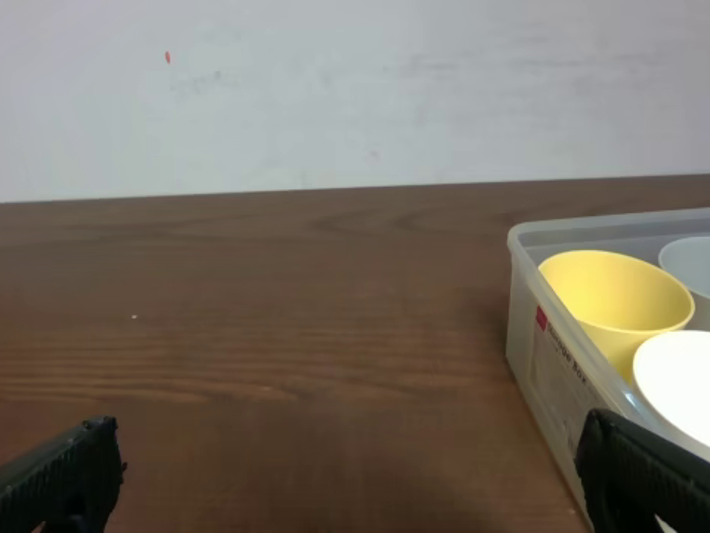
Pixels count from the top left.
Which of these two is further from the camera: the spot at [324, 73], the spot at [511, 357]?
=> spot at [324, 73]
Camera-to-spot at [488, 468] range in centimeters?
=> 27.4
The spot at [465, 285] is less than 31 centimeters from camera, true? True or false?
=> false
